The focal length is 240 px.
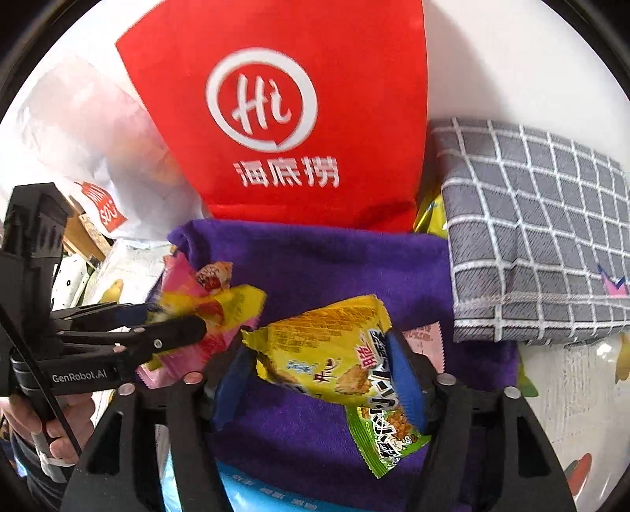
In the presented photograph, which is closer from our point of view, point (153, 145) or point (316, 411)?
point (316, 411)

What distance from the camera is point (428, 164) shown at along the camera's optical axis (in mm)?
221

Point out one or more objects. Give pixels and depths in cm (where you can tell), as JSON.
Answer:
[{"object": "yellow snack packet", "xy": [319, 347], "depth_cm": 9.5}, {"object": "green packet", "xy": [388, 437], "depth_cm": 11.4}, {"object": "folded grey checked cloth", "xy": [532, 236]}]

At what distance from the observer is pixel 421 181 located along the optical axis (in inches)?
8.72

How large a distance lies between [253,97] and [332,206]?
0.379 feet

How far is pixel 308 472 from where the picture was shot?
13.2cm

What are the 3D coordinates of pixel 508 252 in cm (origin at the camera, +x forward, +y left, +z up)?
(14.4, -14.4, 1.2)

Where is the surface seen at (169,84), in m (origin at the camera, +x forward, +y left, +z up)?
(0.119, 0.116, 0.142)

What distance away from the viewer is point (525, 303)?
0.413 ft

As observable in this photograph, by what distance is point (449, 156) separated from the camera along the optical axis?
0.190m

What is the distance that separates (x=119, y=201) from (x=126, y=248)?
0.528ft

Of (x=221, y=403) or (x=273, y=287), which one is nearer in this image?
(x=221, y=403)

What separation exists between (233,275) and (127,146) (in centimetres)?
19.5

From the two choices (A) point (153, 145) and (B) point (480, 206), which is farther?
(A) point (153, 145)

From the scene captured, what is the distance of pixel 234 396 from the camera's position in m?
0.074

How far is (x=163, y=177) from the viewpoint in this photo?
0.223 m

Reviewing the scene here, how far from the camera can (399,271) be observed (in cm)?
20.8
